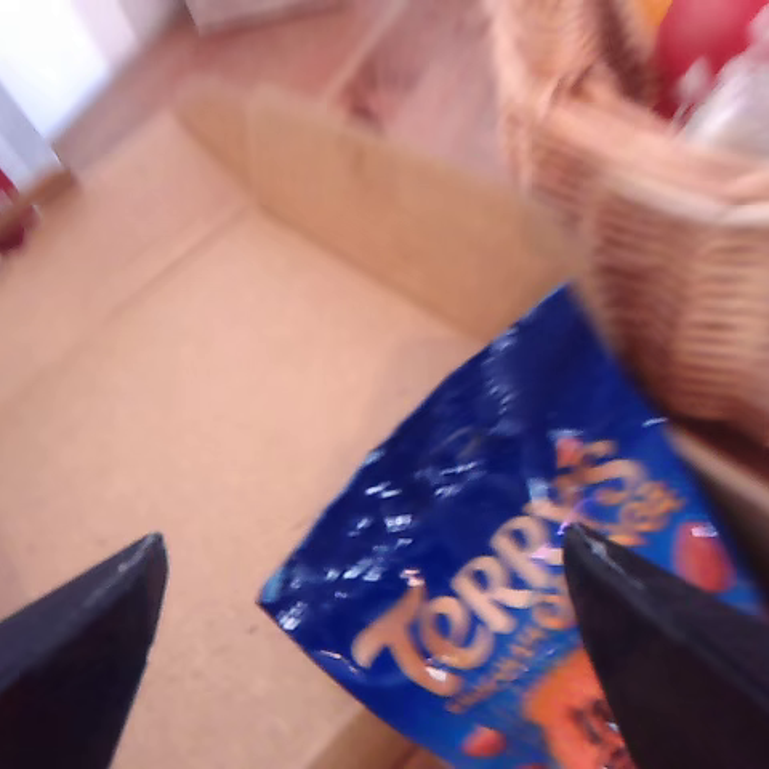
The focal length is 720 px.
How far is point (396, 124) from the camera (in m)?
0.411
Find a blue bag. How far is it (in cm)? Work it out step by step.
Position in the image: (505, 527)
Endpoints: (389, 723), (670, 442)
Size in pixels = √((670 − 389)² + (723 − 442)²) = 397 px
Real size ≈ 10.2 cm
Distance = focal length × real size ÷ size in pixels = 720 × 10.2 ÷ 397 = 18.5 cm
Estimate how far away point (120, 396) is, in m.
0.289
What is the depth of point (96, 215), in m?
0.343
